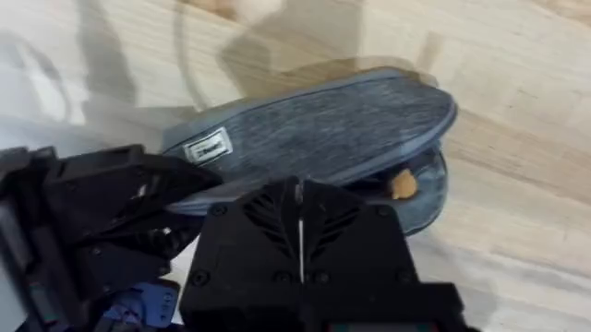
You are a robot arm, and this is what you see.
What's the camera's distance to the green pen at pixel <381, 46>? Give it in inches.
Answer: Green pen not found.
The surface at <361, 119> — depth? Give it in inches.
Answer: ~8.8 inches.
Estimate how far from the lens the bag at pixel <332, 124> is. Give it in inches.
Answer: ~9.0 inches.
